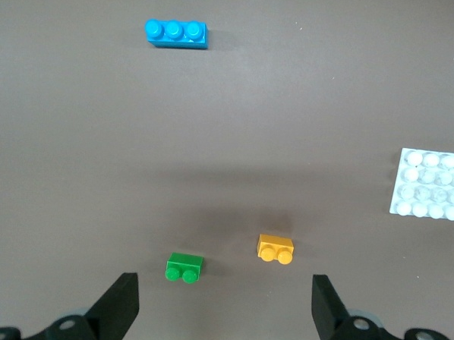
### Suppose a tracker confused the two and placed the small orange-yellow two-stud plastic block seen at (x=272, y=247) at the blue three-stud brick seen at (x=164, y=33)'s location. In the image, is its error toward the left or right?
left

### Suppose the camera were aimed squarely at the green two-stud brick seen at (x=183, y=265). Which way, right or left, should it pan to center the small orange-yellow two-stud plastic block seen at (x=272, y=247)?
right

